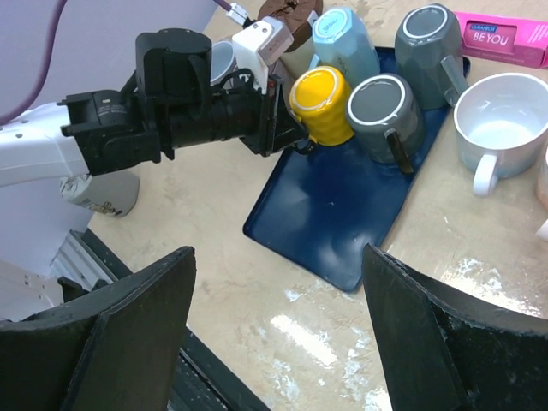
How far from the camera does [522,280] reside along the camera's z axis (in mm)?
356

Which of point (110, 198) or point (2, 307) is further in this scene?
point (110, 198)

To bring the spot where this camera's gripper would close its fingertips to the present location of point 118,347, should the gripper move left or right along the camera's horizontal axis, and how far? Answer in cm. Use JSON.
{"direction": "left", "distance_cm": 3.7}

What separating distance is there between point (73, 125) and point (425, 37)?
0.382 meters

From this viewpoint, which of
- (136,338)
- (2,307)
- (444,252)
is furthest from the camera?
(2,307)

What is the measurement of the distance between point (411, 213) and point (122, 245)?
565 mm

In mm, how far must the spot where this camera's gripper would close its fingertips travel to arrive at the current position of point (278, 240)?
368

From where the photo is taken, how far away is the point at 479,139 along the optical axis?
15.80 inches

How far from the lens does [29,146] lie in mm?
302

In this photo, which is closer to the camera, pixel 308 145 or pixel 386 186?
pixel 386 186

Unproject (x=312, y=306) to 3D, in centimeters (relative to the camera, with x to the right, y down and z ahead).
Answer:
(4.4, 13.0, 45.9)

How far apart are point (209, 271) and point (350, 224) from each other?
25.0cm

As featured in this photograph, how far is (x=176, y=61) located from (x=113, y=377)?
0.301 m

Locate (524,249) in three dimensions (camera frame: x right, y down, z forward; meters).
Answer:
(0.266, 0.042, 0.363)

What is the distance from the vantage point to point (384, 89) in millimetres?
410

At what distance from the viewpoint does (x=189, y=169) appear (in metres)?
0.668

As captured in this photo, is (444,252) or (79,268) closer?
(444,252)

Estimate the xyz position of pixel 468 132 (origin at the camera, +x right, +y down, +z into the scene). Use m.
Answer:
(0.220, -0.092, 0.391)

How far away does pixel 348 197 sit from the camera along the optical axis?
1.587 ft

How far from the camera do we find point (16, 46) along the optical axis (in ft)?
1.952

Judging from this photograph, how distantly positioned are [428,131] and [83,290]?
1.979ft

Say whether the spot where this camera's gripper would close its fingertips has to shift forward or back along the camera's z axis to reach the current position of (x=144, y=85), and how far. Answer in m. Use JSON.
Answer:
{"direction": "forward", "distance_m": 0.168}

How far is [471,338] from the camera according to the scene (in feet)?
0.204

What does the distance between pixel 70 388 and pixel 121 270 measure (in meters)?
0.677

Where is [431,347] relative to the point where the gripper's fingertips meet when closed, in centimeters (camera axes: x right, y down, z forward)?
(3.7, 1.4, -7.0)

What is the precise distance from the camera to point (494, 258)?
375 millimetres

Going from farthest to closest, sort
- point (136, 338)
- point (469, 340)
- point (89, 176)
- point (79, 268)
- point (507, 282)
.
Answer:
point (79, 268), point (89, 176), point (507, 282), point (136, 338), point (469, 340)
